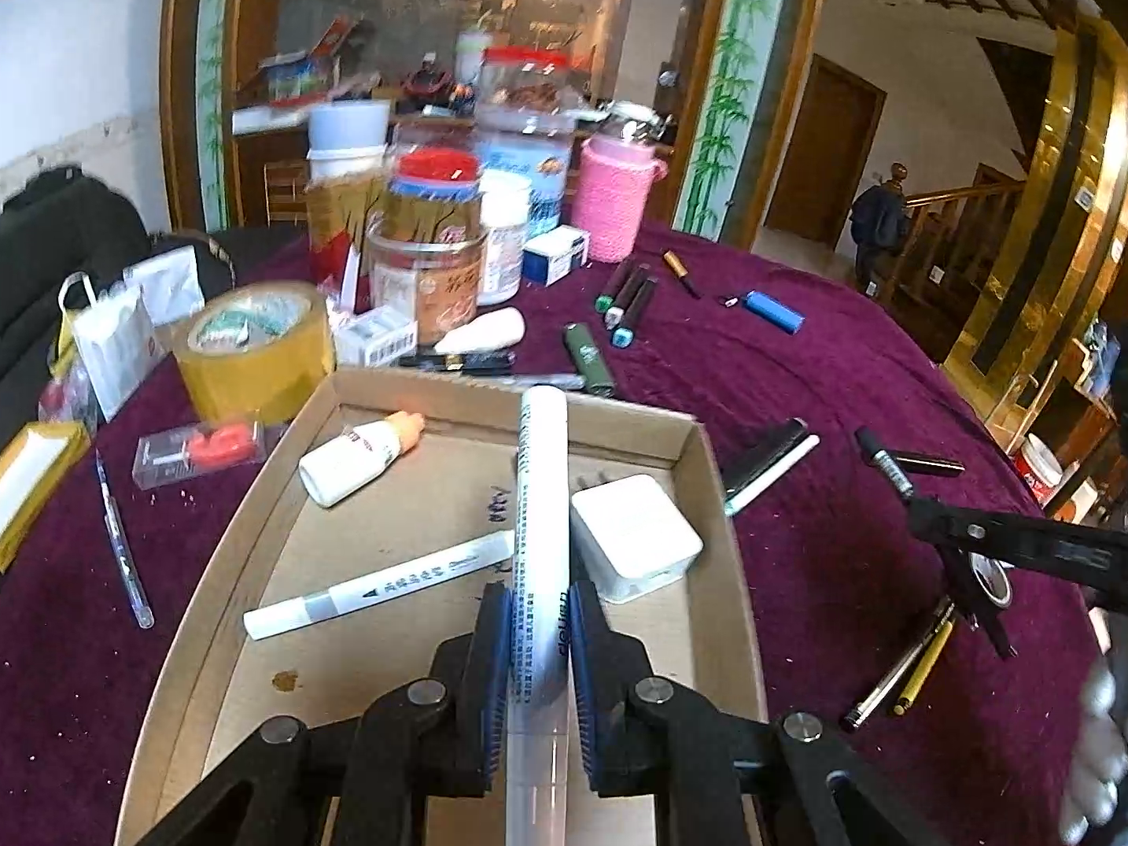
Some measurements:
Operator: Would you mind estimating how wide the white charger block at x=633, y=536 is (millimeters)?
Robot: Around 52 millimeters.
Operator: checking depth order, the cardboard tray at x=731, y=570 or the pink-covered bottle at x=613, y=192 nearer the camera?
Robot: The cardboard tray.
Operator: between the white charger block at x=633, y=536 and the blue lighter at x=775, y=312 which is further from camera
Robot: The blue lighter.
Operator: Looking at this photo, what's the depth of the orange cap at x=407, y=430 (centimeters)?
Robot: Around 25.0 centimeters.
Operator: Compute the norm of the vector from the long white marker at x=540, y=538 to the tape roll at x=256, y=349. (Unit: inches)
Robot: Around 8.4 inches.
